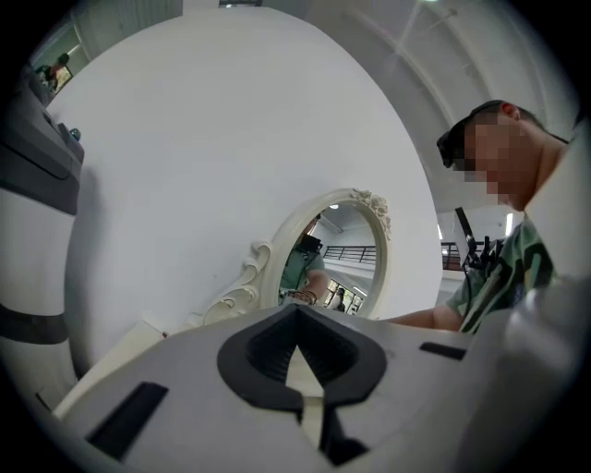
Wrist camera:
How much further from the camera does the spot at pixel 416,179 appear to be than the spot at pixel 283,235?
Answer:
About 50.7 centimeters
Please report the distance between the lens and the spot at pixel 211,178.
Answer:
About 34.3 centimeters
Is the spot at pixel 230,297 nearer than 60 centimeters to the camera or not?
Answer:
Yep
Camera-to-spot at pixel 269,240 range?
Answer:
About 40.6 centimeters
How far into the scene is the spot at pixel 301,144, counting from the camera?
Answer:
About 45.5 centimeters
